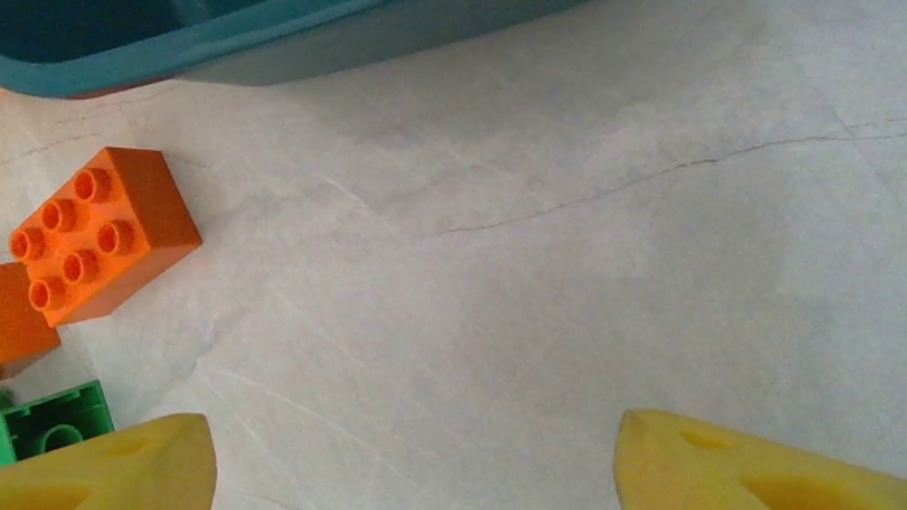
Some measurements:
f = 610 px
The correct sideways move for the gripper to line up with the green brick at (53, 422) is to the left.
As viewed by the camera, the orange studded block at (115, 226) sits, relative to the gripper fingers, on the left.
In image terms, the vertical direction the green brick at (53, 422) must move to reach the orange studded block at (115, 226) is up.
